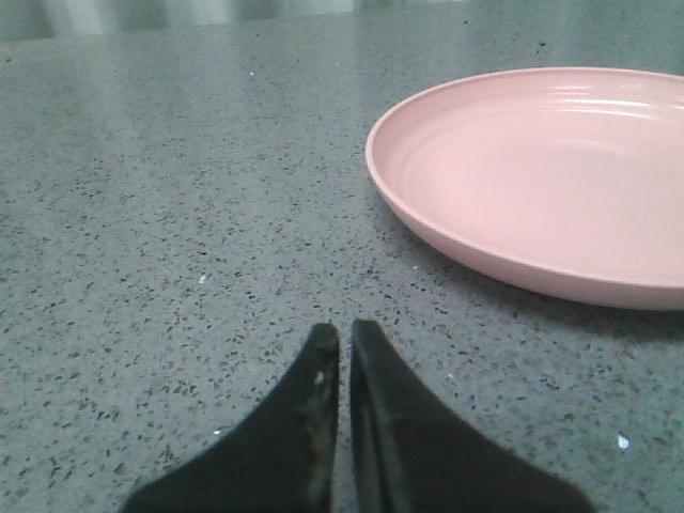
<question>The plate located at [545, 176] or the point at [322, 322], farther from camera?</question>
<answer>Between the plate located at [545, 176] and the point at [322, 322], the greater distance from the camera belongs to the plate located at [545, 176].</answer>
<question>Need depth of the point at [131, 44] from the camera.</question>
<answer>The point at [131, 44] sits 55.5 cm from the camera.</answer>
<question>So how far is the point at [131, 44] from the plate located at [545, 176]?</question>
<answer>The segment joining the point at [131, 44] and the plate located at [545, 176] has a length of 46.5 cm.</answer>
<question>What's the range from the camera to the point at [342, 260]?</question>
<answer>The distance between the lens and the point at [342, 260] is 22.4 cm.</answer>
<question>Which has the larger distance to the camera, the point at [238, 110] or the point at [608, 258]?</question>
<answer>Between the point at [238, 110] and the point at [608, 258], the one lying at greater depth is the point at [238, 110].</answer>
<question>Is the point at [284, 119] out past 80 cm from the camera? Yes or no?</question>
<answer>No.</answer>
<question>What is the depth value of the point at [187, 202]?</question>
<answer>Seen from the camera, the point at [187, 202] lies at a depth of 27.2 cm.</answer>
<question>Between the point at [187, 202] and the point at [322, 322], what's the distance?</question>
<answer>Between the point at [187, 202] and the point at [322, 322], the distance is 11.8 cm.</answer>
